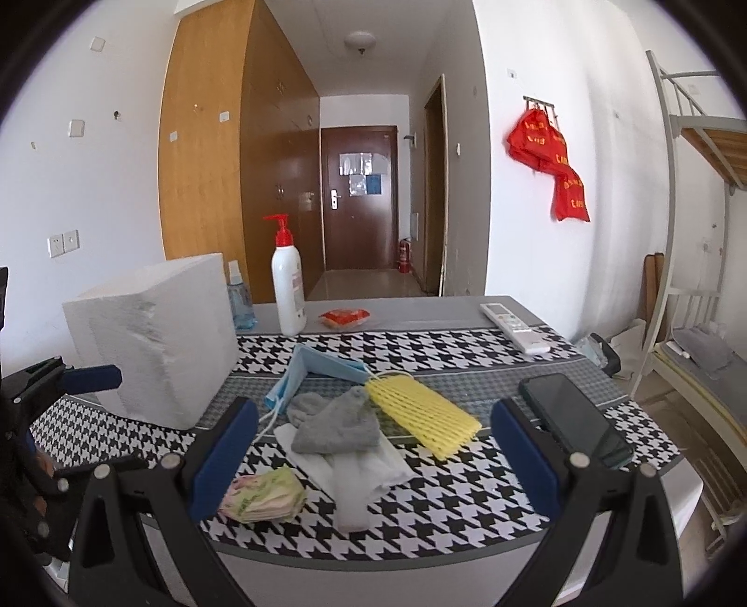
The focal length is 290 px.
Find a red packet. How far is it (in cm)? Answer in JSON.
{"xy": [346, 318], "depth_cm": 47.5}
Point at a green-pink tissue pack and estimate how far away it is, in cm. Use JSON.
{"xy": [264, 495], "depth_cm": 16.3}
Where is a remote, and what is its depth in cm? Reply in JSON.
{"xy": [514, 327], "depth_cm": 43.1}
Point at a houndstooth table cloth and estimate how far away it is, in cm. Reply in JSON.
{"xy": [420, 346], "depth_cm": 42.6}
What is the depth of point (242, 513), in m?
0.149
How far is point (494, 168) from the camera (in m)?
1.156
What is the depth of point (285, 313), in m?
0.449
